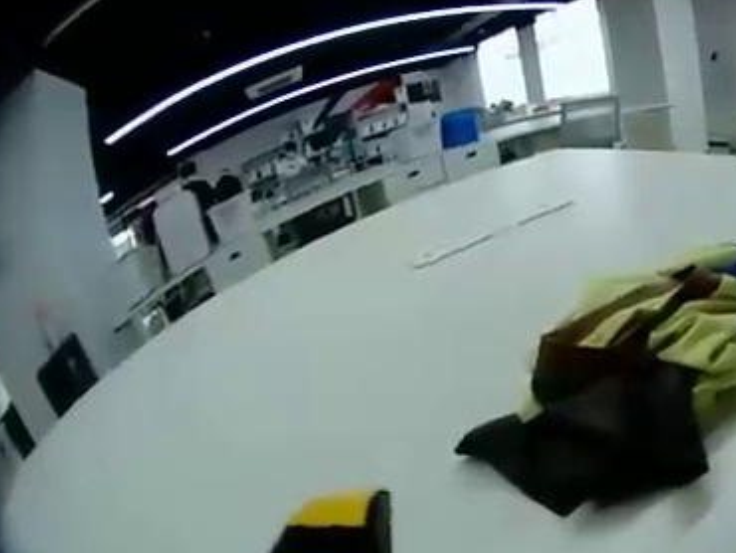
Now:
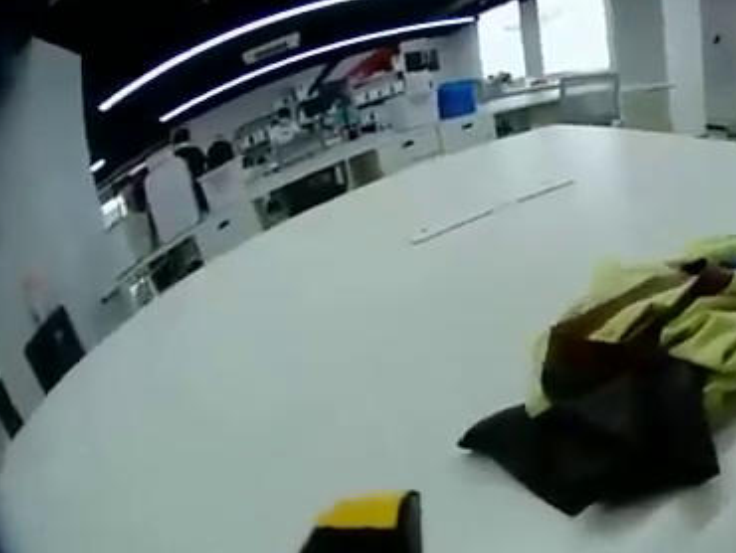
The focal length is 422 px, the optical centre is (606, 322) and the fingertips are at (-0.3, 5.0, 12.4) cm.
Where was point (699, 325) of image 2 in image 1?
[686, 327]
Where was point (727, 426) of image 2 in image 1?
[717, 427]
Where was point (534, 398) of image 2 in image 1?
[525, 405]
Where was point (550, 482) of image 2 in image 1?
[541, 484]
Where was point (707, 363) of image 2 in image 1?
[694, 364]
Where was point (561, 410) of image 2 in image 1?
[551, 414]
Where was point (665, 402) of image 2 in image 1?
[653, 404]
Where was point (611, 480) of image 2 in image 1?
[600, 480]
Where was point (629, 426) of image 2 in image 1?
[617, 428]
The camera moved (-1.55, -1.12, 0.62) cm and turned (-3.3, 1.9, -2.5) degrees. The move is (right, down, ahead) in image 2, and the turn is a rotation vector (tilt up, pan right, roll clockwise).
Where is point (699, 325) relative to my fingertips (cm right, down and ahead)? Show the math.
Same point in image 1: (686, 327)
Lens distortion: small
With the camera's turn undone = (686, 327) rotated by (3.3, -1.9, 2.5) degrees = (672, 306)
Shift in x = 672 - 699 = -27 px
Pixels from centre = 672 - 606 = 66 px
Depth = (focal length · move right - pixels from centre · move ahead) / shift = (422 · (-1.55) - 66 · 0.62) / (-27) = (-654.1 - 40.92) / (-27) = -695.02 / (-27) = 25.7 cm
Right of the camera = (x - centre x) · depth / focal length = (699 - 606) · 25.7 / 422 = 5.7 cm
Down from the camera = (y - centre y) · depth / focal length = (325 - 322) · 25.7 / 422 = 0.2 cm
Offset = (right, down, depth) - fingertips = (5.7, 0.2, 25.7) - (-0.3, 5.0, 12.4) = (6.0, -4.8, 13.3) cm
Between the fingers? no
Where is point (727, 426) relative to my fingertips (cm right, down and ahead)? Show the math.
Same point in image 1: (717, 427)
Lens distortion: small
With the camera's turn undone = (717, 427) rotated by (3.3, -1.9, 2.5) degrees = (697, 405)
Shift in x = 697 - 727 = -30 px
Pixels from centre = 697 - 606 = 91 px
Depth = (focal length · move right - pixels from centre · move ahead) / shift = (422 · (-1.55) - 91 · 0.62) / (-30) = (-654.1 - 56.42) / (-30) = -710.52 / (-30) = 23.7 cm
Right of the camera ≈ 7.1 cm
Down from the camera ≈ 6.2 cm
Offset = (right, down, depth) - fingertips = (7.1, 6.2, 23.7) - (-0.3, 5.0, 12.4) = (7.4, 1.2, 11.3) cm
Between the fingers? no
